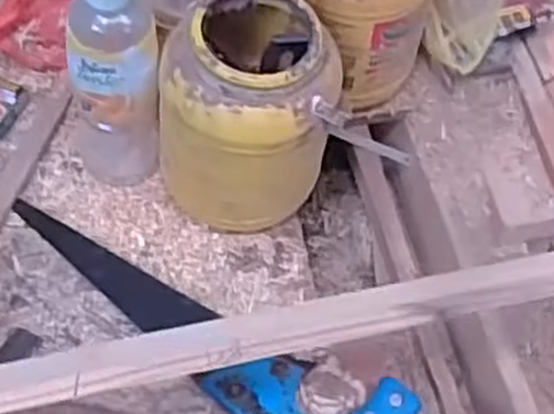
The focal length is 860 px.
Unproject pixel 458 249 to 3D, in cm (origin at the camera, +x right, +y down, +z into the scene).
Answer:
(18.8, 4.4, 88.5)

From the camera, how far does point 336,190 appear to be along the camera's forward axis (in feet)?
3.453

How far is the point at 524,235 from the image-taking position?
2.865 ft

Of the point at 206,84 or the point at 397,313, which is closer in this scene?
the point at 397,313

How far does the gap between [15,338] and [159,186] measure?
20.1 cm

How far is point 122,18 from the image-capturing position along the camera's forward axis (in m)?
0.676

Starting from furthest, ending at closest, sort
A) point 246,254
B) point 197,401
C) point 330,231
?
point 330,231 > point 246,254 > point 197,401

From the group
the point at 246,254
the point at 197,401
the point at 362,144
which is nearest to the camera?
the point at 197,401

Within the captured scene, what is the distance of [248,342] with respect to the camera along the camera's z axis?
0.414 m

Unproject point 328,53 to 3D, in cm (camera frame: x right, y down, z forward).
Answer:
(4.2, -12.6, 70.2)

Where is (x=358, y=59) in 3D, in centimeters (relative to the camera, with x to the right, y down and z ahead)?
(7.8, -14.0, 81.3)

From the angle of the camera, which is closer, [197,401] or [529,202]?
[197,401]

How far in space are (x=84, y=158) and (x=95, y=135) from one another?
0.135 ft

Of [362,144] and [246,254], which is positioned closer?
[246,254]

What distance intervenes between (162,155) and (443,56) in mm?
307

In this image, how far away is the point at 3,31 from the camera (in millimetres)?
863

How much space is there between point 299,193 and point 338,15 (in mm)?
166

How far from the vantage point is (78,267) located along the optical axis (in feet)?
2.656

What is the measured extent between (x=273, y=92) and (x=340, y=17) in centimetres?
14.1

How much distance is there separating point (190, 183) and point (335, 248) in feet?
0.906

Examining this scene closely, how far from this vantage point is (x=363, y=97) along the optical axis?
0.869m

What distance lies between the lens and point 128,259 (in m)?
0.811

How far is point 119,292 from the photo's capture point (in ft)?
2.612
